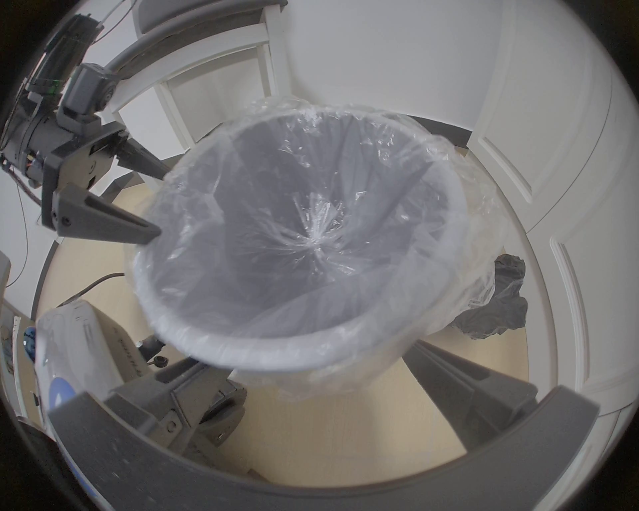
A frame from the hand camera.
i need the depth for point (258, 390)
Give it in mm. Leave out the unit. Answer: 222
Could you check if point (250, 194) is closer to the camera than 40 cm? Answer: yes
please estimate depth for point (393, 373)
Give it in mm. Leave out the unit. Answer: 226
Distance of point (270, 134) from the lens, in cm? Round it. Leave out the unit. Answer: 16
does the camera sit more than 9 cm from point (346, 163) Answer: yes
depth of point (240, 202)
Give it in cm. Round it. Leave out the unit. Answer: 17
